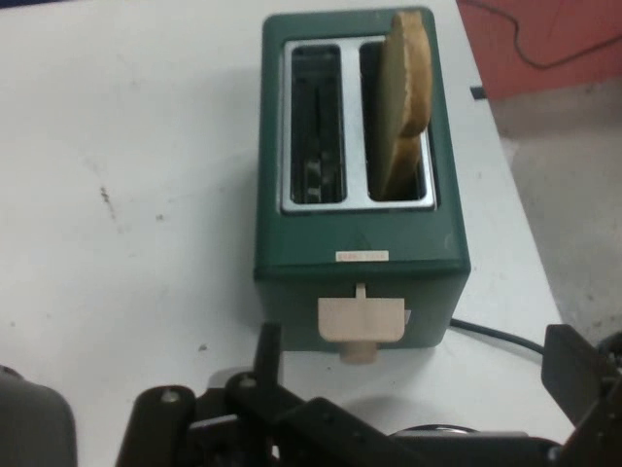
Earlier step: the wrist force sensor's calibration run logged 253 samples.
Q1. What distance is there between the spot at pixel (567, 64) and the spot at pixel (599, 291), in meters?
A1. 0.59 m

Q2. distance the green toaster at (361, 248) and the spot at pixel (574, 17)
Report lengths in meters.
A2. 1.27 m

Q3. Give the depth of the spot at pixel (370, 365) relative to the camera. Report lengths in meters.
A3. 0.47 m

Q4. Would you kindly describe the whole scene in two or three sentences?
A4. A dark green toaster with a beige lever stands on a white, slightly marked tabletop, with bread sticking out of one slot and the other slot empty. Black gripper parts reach in along the bottom of the view. Beyond the table's right edge, a red area and a greyish floor can be seen, with a dark cable at the top.

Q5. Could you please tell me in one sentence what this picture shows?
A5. A green two-slot toaster with bread in its right-hand slot sits on a white table, with black gripper parts in the foreground.

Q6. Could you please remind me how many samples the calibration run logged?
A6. 253 samples

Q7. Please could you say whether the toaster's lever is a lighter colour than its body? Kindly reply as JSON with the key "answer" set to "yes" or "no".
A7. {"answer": "yes"}

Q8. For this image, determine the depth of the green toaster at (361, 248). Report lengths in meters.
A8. 0.34 m

